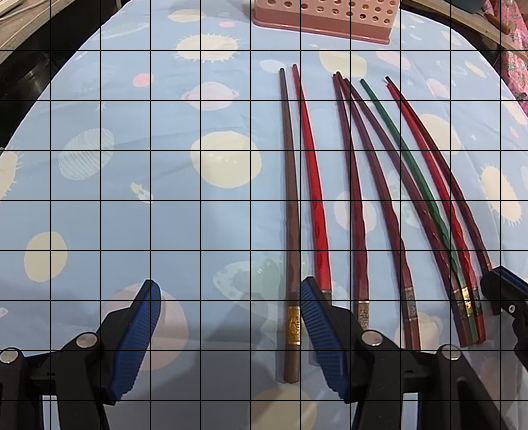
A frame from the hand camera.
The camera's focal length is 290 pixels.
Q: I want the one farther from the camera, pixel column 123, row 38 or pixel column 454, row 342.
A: pixel column 123, row 38
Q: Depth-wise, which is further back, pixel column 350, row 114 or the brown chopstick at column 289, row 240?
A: pixel column 350, row 114
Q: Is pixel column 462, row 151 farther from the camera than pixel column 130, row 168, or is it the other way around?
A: pixel column 462, row 151
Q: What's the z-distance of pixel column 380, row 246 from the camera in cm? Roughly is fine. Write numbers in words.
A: seventeen centimetres
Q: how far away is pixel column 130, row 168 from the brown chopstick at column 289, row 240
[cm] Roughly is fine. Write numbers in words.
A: eleven centimetres
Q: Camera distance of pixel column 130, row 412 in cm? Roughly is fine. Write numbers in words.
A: eleven centimetres
